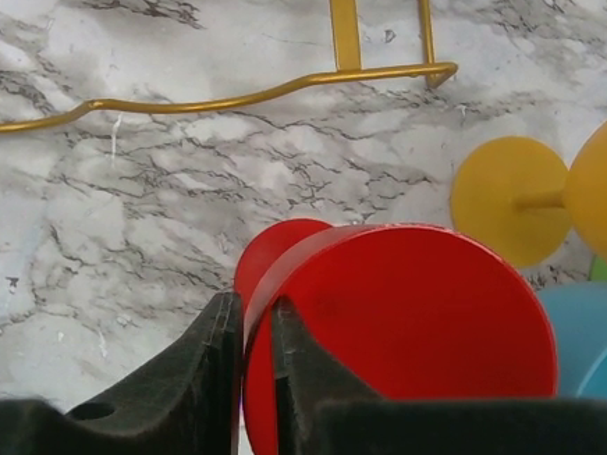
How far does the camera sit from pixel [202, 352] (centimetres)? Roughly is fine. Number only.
10
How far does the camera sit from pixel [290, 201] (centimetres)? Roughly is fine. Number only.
30
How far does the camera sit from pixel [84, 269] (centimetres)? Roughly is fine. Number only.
29
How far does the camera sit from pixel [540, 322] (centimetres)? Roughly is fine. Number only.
15
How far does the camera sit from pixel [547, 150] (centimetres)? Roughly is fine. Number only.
32
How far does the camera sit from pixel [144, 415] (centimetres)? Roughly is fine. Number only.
7
